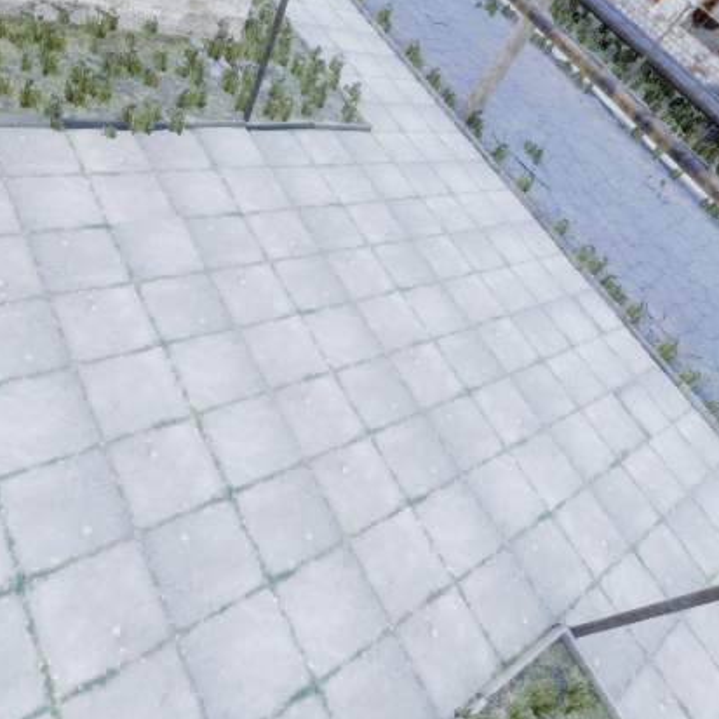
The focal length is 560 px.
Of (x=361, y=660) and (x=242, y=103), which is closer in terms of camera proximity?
(x=361, y=660)

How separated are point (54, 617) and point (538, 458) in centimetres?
636

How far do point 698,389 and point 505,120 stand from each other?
844cm

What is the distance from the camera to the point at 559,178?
14224mm

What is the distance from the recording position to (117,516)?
559cm

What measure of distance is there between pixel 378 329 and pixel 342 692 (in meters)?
4.64

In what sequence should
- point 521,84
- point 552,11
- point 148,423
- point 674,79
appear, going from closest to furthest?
point 148,423 → point 521,84 → point 674,79 → point 552,11

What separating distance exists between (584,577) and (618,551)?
0.88 m

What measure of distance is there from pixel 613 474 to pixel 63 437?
776 centimetres

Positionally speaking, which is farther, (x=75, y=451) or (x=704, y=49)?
(x=704, y=49)

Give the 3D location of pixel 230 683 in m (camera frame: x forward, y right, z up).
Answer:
(5.28, -1.16, -2.89)

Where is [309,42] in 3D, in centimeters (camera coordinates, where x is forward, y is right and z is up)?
(1231, -117, 736)

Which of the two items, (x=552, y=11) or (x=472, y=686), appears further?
(x=552, y=11)

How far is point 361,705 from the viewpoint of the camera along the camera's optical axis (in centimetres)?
564

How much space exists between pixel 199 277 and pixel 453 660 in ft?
18.2

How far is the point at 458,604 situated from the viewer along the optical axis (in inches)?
261

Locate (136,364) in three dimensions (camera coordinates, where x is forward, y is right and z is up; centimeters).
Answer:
(650, -260, -3)

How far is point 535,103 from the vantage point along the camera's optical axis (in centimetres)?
1652

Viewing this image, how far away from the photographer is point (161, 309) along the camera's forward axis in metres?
7.04

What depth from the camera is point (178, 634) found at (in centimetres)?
530

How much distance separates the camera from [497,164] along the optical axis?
12853 millimetres

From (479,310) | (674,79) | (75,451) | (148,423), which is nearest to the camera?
(75,451)

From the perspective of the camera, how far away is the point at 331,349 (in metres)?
7.88
